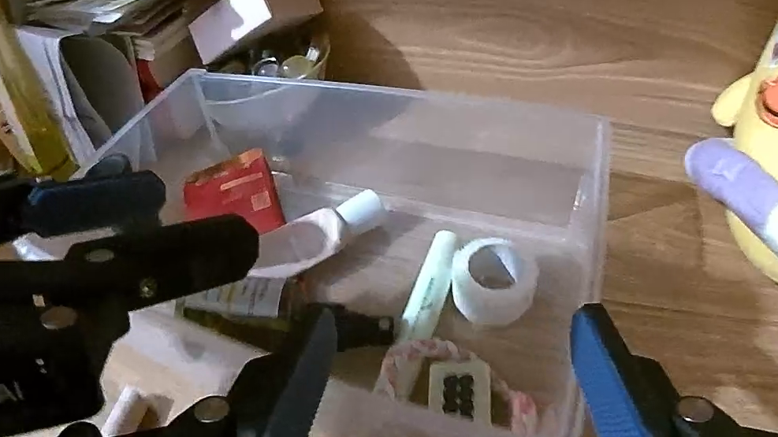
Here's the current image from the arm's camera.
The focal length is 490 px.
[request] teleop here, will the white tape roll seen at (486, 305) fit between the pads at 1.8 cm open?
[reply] no
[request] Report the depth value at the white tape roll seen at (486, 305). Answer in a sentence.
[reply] The distance from the camera to the white tape roll seen at (486, 305) is 21.4 cm.
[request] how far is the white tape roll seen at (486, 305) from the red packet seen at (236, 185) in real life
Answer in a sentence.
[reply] Between the red packet seen at (236, 185) and the white tape roll seen at (486, 305), the distance is 15.9 cm.
